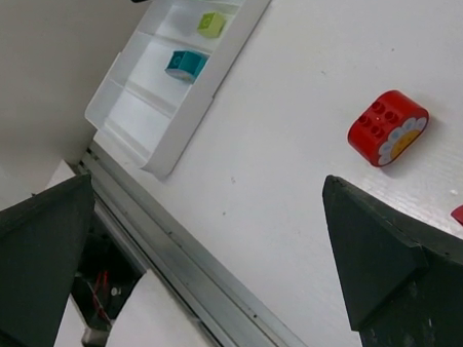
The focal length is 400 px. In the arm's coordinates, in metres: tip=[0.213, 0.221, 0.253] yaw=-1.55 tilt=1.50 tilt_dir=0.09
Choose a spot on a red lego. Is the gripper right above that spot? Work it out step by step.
Red lego: pixel (394, 120)
Going straight down, the gripper lands at: (432, 295)
Gap right in the image ≈ 0.021 m (measured in the arm's xy plane; from this camera angle, the point appears left of the landing spot)
Gap up in the image ≈ 0.125 m
Image right, in the arm's axes = (cos(yaw), sin(yaw)) = (cos(-1.55), sin(-1.55)) = (0.021, -1.000)
Image up, in the arm's axes = (-sin(yaw), cos(yaw)) = (1.000, 0.021)
Move = gap right × image right + gap up × image up = 0.021 × (0.021, -1.000) + 0.125 × (1.000, 0.021) = (0.125, -0.018) m
Target = tip + move = (0.213, 0.221) + (0.125, -0.018) = (0.338, 0.203) m
Distance to move = √(0.125² + (-0.018)²) = 0.126 m
Lined up (within 0.02 m)? 0.126 ≥ 0.02, so no
